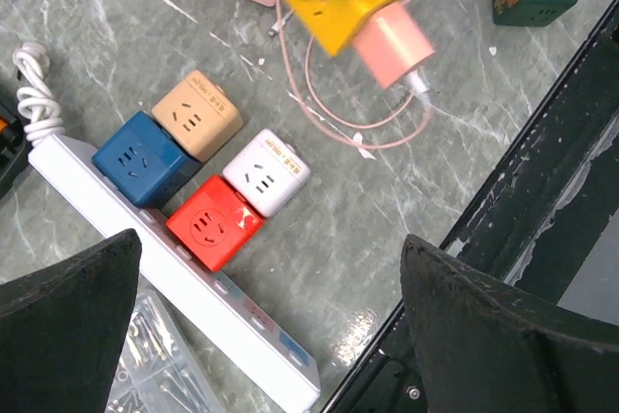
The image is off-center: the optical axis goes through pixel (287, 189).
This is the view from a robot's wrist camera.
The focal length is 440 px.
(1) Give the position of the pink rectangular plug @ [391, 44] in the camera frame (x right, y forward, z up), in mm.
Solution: (66, 279, 93)
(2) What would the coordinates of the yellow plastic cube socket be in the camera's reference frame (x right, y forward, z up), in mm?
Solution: (30, 280, 116)
